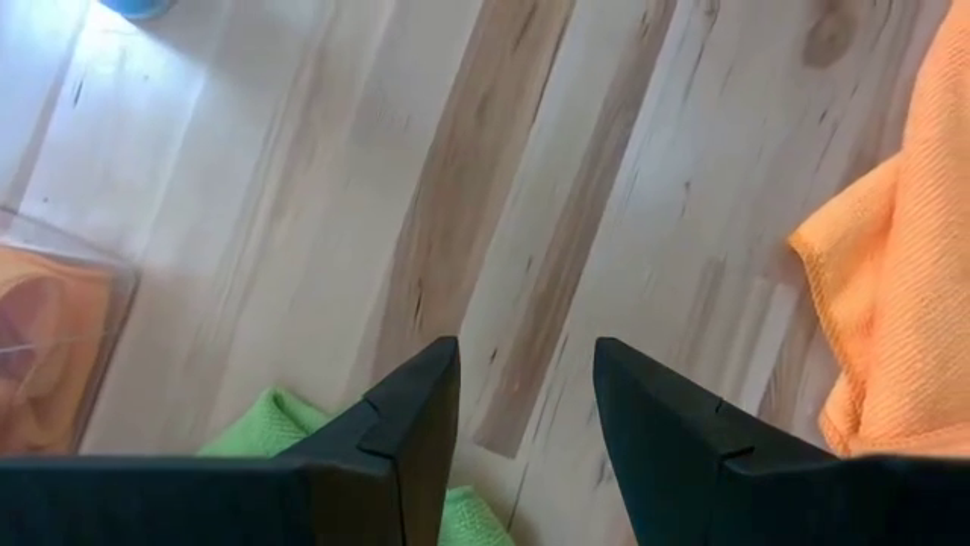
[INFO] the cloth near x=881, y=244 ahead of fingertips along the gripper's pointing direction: 3 inches
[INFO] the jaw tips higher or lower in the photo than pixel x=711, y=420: higher
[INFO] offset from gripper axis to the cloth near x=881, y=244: 6 inches to the right and 0 inches up
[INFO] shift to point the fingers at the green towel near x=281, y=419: 4 inches to the left and 3 inches down
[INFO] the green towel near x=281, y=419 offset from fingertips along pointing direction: 4 inches
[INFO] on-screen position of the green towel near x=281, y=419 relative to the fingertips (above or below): below
